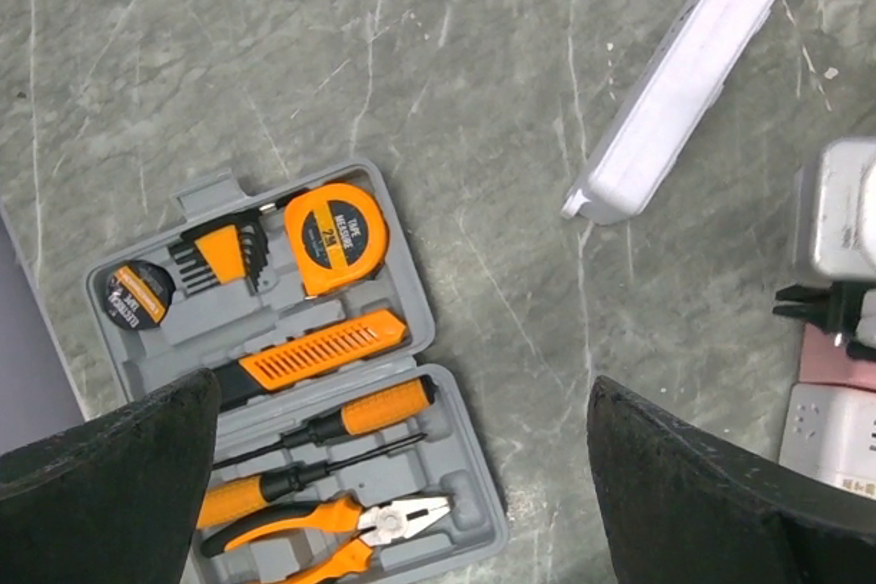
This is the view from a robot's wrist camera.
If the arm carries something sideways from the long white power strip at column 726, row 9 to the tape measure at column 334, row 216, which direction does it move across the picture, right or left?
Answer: left
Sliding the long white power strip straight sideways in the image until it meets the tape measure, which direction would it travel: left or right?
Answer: left
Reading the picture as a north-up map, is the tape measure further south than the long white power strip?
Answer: yes
